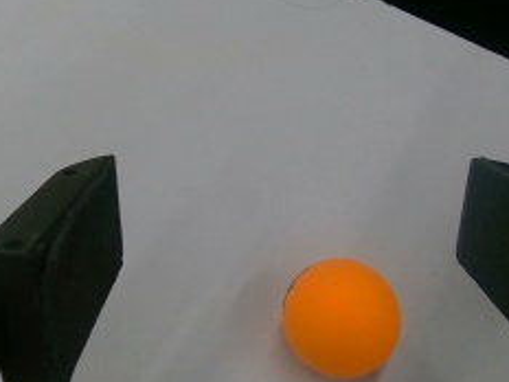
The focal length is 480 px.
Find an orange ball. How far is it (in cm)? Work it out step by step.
Location: (338, 306)
Edges: (342, 260), (342, 378)
Size in the image = 378 - 260 = 118 px
Real size ≈ 3.8 cm
Depth = focal length * real size / size in the image = 480 * 3.8 / 118 = 15.5 cm
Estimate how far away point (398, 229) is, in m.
0.215
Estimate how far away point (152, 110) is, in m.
0.232
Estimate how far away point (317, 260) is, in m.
0.200
